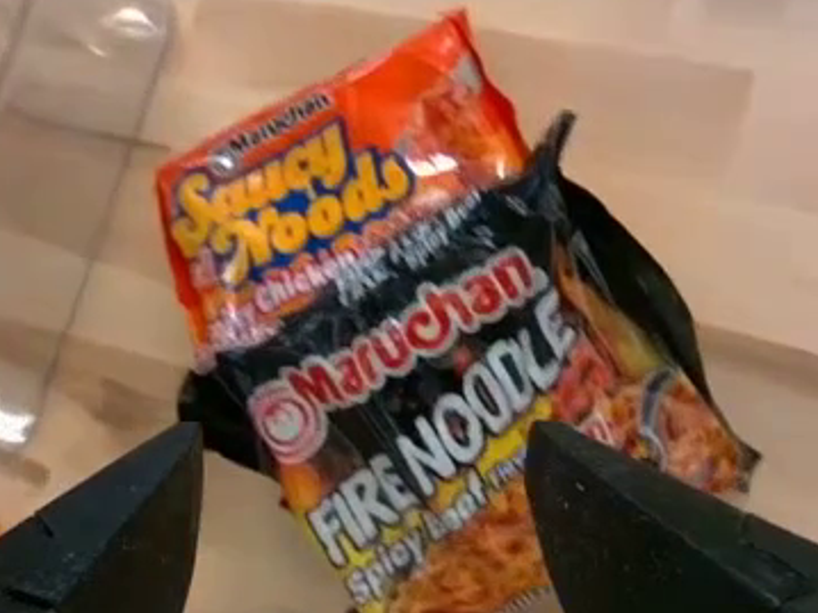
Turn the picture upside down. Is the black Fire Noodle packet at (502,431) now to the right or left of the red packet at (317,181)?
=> left
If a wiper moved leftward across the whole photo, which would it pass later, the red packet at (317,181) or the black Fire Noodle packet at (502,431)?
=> the red packet
